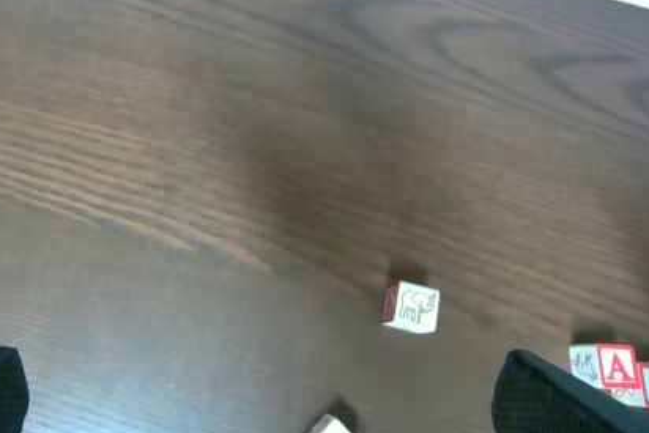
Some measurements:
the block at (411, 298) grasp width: 3.7 cm
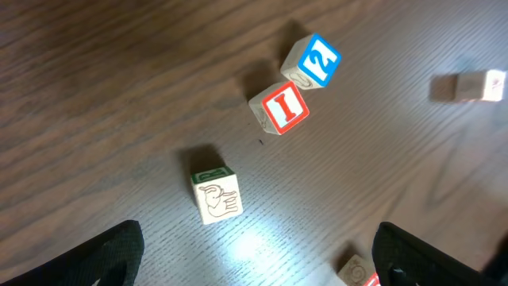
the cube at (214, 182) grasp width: 3.0 cm
